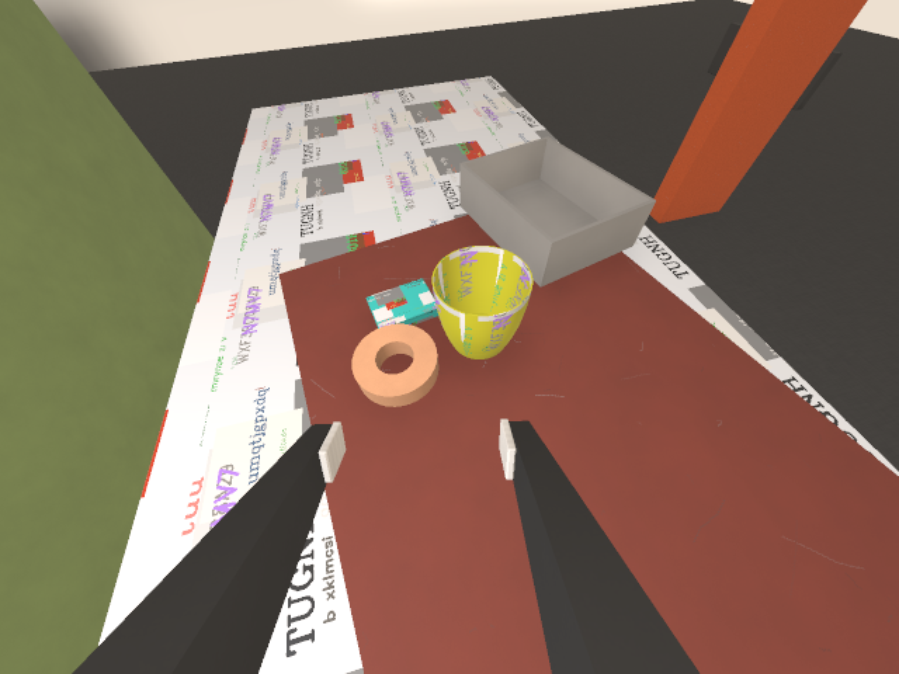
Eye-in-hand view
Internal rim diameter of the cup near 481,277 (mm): 72
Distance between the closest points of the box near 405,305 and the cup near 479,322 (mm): 14
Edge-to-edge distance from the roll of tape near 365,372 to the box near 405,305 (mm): 4
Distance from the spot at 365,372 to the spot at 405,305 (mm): 80
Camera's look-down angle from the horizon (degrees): 54
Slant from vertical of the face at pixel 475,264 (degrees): 4
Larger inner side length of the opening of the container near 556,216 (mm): 161
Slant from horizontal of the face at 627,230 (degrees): 90
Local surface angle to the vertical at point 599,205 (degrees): 0
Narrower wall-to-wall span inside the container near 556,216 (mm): 119
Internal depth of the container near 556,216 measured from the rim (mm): 51
